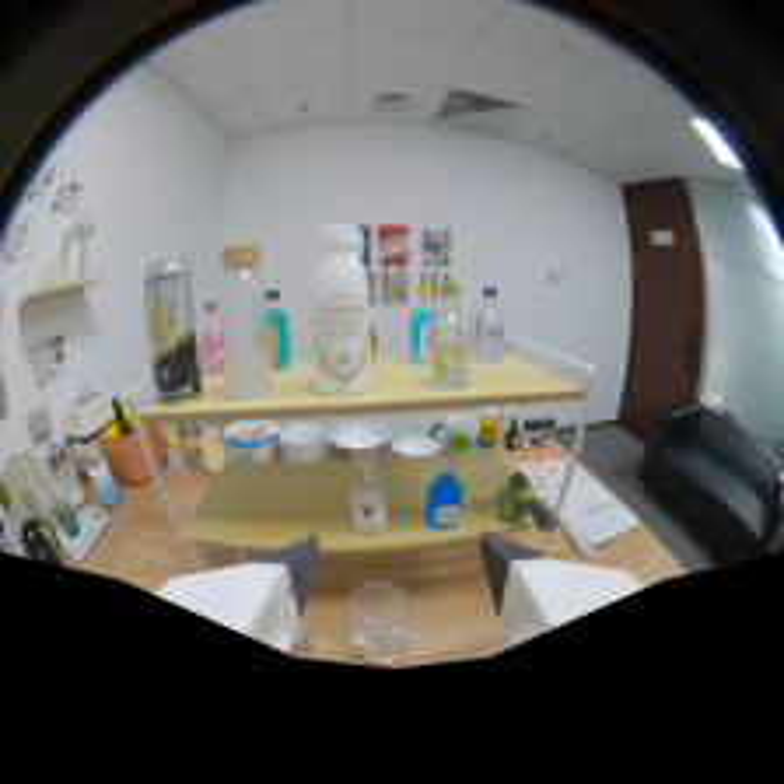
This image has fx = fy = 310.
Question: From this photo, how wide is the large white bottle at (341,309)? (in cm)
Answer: 4.7 cm, roughly.

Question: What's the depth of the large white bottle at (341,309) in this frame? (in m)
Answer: 0.242 m from the camera.

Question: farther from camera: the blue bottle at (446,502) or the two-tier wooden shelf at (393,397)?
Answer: That would be the blue bottle.

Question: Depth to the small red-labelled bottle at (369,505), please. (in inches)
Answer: I'd say 12.1 in.

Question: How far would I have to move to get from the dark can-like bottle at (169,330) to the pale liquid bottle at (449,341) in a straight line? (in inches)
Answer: The distance is about 10.4 in.

